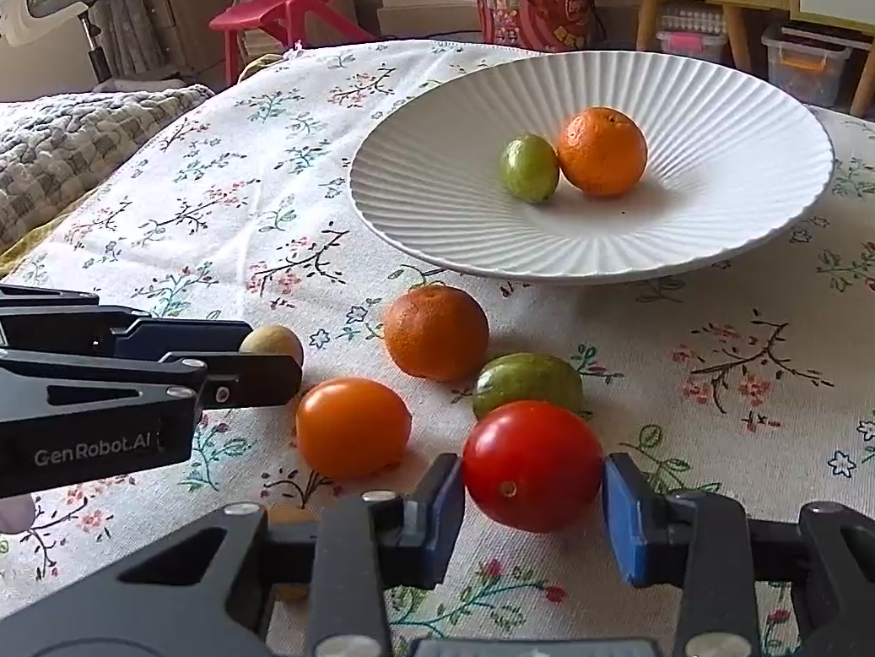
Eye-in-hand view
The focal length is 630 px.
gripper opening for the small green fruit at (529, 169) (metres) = 0.027
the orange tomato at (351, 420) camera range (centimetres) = 18.5
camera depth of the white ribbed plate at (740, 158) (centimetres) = 27.4
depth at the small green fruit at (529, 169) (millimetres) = 281
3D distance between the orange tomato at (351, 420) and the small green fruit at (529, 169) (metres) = 0.148
